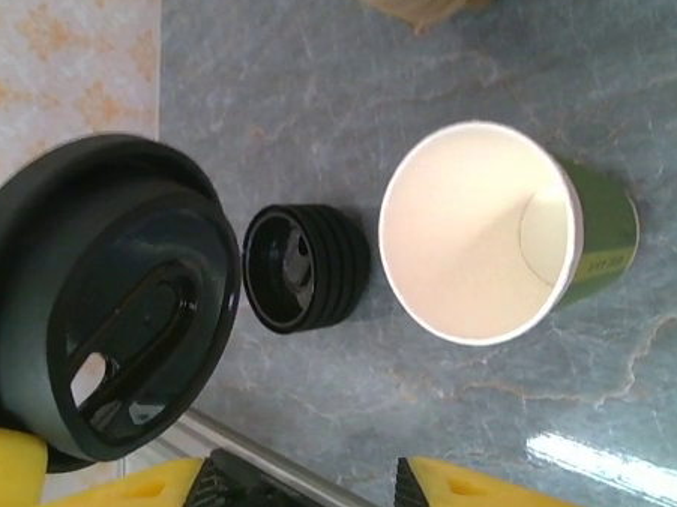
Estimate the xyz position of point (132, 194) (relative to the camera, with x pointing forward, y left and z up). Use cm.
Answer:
(12.8, 4.6, 1.3)

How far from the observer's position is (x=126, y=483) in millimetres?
78

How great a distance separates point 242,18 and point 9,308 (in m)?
0.46

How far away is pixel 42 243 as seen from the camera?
0.12m

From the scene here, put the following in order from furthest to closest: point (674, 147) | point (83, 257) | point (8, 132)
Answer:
point (8, 132) → point (674, 147) → point (83, 257)

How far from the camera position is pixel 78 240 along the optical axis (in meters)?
0.12

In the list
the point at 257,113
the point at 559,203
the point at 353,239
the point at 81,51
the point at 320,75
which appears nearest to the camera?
the point at 559,203

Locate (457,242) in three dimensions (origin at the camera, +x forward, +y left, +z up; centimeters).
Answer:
(29.6, -5.9, 0.5)

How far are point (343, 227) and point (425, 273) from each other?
13.2cm

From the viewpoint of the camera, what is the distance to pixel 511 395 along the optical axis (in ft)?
1.13

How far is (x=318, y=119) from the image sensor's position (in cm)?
45.1

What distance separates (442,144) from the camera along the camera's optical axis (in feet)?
0.82

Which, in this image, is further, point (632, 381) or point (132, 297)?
point (632, 381)

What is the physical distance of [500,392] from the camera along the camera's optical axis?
1.147 feet

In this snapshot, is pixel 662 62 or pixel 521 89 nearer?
pixel 662 62

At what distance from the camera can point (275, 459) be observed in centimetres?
49.2

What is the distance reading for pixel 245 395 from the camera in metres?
0.53

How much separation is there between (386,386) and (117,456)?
29.1 centimetres

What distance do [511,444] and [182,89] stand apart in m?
0.45

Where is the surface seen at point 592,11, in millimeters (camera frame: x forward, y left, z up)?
(308, -129, 124)

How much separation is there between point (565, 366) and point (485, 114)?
0.15m

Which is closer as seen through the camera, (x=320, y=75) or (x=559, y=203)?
(x=559, y=203)

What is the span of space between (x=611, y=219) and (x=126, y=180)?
0.20 meters
